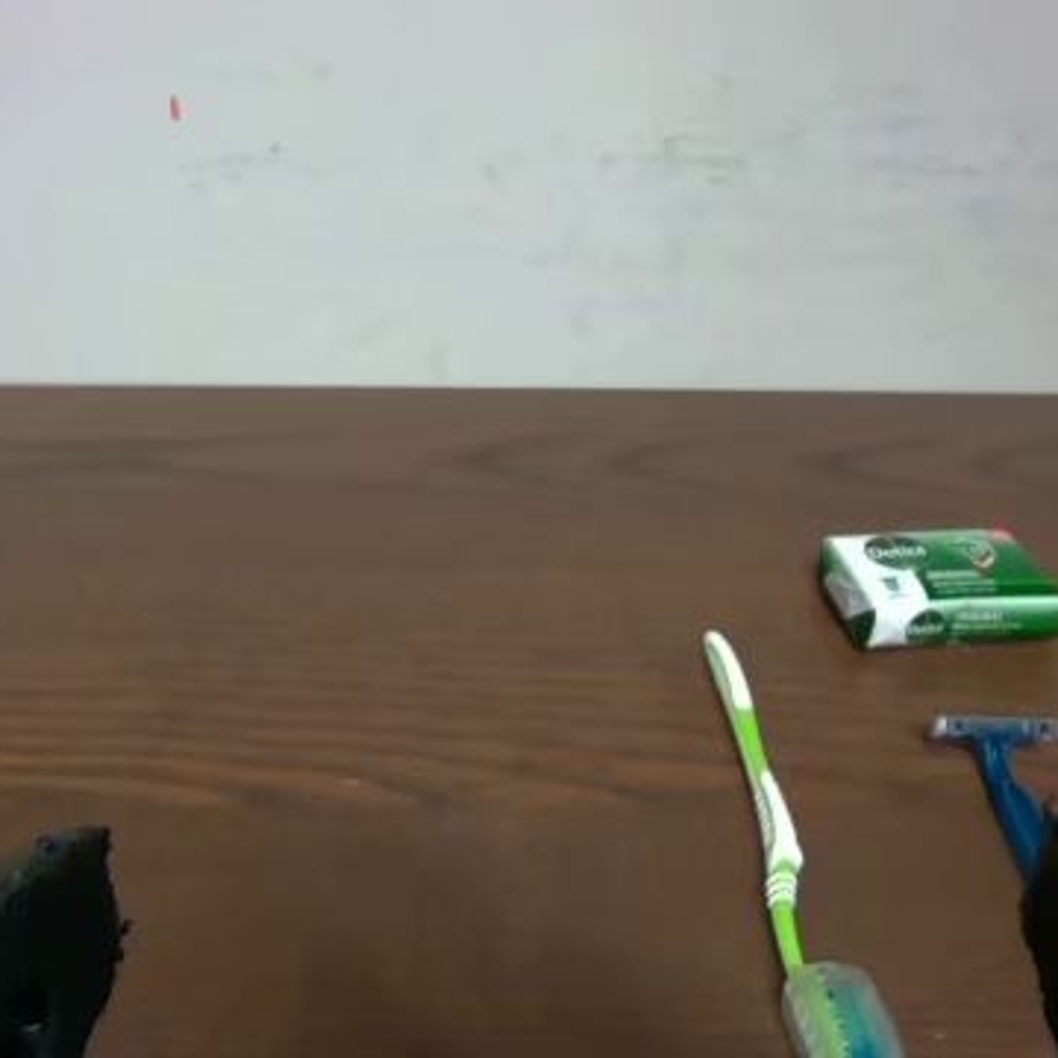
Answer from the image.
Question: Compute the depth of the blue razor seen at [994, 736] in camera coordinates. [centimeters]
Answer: 33.9 cm from the camera.

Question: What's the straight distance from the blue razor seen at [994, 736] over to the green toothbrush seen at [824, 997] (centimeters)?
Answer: They're about 13.4 cm apart.

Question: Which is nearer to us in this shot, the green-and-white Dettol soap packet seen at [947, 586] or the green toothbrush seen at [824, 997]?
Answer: Looks like the green toothbrush.

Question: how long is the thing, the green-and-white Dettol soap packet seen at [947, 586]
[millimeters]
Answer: 93 mm, roughly.

